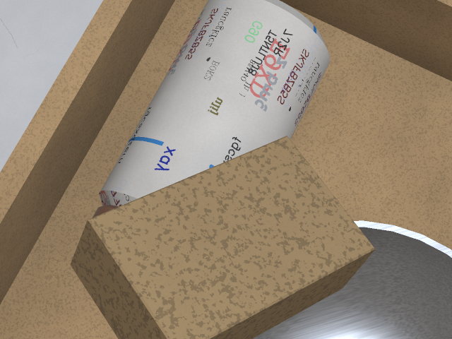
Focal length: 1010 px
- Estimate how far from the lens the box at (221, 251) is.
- 40.1 cm
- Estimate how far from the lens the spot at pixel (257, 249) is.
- 40.7 cm
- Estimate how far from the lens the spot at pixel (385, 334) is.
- 50.0 cm
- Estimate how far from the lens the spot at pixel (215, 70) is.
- 47.0 cm
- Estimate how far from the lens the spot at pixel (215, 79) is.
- 46.8 cm
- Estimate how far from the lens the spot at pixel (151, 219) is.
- 39.9 cm
